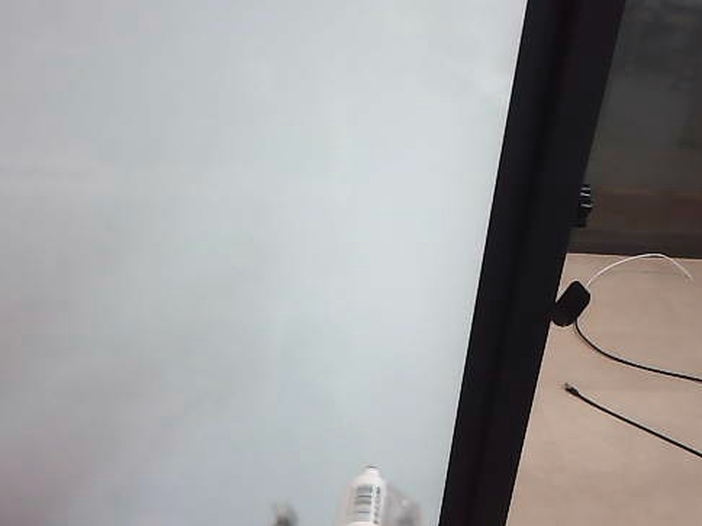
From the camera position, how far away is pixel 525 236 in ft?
0.985

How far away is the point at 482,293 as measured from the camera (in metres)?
0.321

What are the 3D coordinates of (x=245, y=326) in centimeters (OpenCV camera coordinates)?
(-5.1, 3.1, 32.9)

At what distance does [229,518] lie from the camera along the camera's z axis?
376 millimetres

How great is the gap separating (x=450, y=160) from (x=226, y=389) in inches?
6.37

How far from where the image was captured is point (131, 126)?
289mm

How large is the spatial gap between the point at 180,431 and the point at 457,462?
151 mm

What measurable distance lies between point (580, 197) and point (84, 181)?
22.0 cm

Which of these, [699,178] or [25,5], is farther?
[699,178]

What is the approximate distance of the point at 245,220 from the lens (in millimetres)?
307

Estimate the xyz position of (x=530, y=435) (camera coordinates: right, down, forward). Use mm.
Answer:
(411, 397, 1485)

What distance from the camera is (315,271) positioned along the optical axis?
1.045 ft

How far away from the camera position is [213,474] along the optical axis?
364 mm

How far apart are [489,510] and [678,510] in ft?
3.750

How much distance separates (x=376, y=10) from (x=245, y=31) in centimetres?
5.4

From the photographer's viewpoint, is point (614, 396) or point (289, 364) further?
point (614, 396)

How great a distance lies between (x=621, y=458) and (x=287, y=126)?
1385 millimetres

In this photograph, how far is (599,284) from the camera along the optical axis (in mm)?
2250

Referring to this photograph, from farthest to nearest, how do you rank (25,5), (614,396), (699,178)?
(699,178) → (614,396) → (25,5)

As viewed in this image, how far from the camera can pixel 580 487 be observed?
1335 millimetres

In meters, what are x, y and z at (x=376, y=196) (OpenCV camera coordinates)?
(0.012, -0.031, 0.304)

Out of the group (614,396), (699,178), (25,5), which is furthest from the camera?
(699,178)

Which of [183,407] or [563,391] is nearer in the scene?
[183,407]
